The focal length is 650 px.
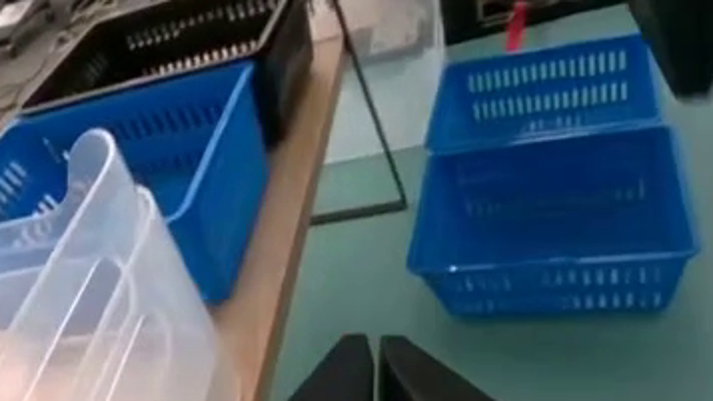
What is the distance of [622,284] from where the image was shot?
362 millimetres

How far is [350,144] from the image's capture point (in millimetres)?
583

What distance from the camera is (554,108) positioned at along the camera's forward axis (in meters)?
0.534

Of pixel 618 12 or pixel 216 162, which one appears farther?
pixel 618 12

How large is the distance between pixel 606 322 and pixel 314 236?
229 mm

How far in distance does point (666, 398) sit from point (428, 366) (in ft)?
0.983

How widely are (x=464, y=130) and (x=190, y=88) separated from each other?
0.291 m

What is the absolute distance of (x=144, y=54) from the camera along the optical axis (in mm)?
427

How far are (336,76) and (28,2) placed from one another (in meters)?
4.458

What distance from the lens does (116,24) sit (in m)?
0.425

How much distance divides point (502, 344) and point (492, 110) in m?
0.226

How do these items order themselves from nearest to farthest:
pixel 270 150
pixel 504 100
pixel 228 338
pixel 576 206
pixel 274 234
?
pixel 228 338 < pixel 274 234 < pixel 270 150 < pixel 576 206 < pixel 504 100

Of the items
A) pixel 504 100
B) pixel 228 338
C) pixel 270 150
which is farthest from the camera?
pixel 504 100

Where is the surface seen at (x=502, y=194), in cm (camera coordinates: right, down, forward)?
(10.1, -0.3, 46.1)

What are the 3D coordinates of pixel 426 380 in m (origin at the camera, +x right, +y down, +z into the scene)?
(0.009, 0.024, 0.085)

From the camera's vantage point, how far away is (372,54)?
24.93 inches

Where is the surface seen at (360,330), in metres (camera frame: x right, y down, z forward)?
(0.002, 0.088, 0.432)

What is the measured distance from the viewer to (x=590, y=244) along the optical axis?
0.425m

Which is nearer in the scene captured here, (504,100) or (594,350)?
(594,350)

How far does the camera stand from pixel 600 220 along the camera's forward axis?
436mm

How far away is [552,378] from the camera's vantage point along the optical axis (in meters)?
0.364

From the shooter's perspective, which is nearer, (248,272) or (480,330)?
(248,272)

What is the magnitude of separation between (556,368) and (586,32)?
0.356m
